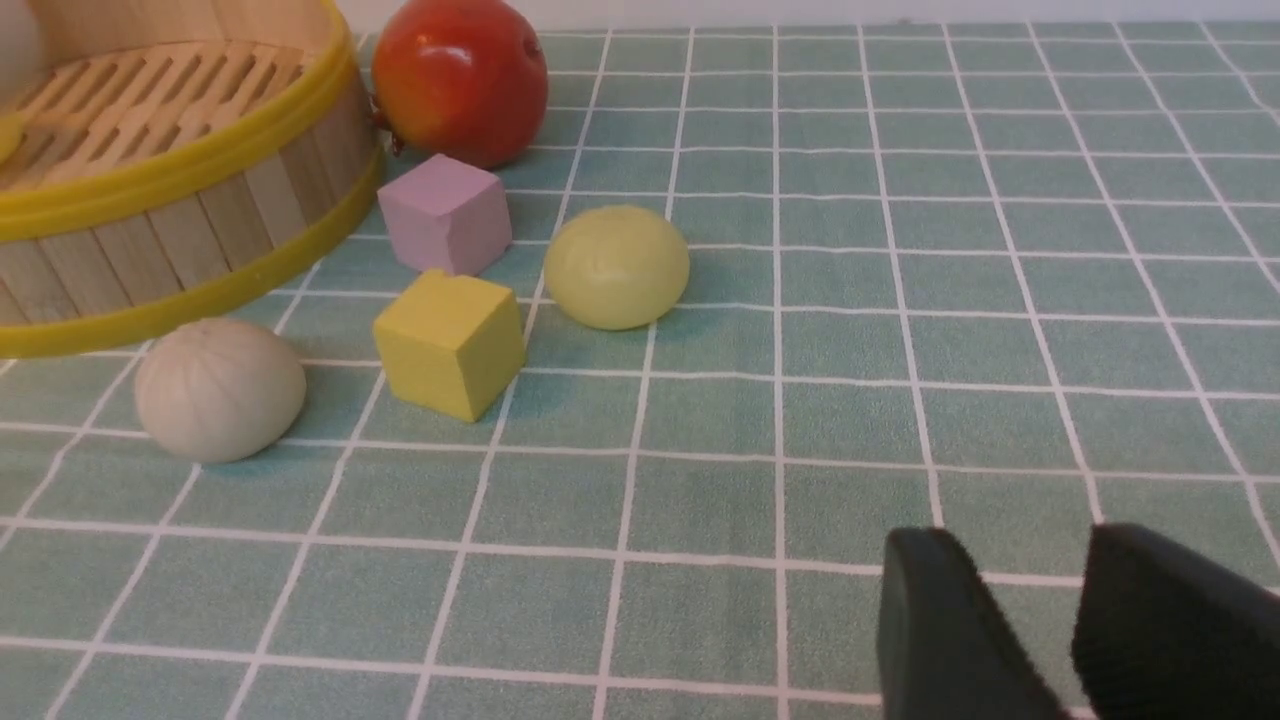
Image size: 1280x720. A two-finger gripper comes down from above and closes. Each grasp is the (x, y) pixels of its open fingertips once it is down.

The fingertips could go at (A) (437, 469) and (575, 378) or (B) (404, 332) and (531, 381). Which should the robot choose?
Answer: B

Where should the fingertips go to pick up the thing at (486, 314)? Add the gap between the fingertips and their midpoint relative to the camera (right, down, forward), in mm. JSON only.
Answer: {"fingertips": [[356, 392], [555, 360]], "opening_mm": 69, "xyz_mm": [-71, 0, 319]}

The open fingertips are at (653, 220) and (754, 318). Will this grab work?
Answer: No

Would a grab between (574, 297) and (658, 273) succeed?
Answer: No

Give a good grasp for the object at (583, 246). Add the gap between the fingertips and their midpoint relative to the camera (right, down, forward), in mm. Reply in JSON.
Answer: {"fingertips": [[530, 310], [699, 261]], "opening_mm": 70, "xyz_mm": [-16, -35, 350]}

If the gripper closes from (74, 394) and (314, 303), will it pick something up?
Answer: No

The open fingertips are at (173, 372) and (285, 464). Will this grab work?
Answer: Yes

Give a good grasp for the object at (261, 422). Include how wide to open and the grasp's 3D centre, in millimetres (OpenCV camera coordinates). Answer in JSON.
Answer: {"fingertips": [[99, 466], [351, 354]], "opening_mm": 85, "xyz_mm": [-146, 10, 311]}

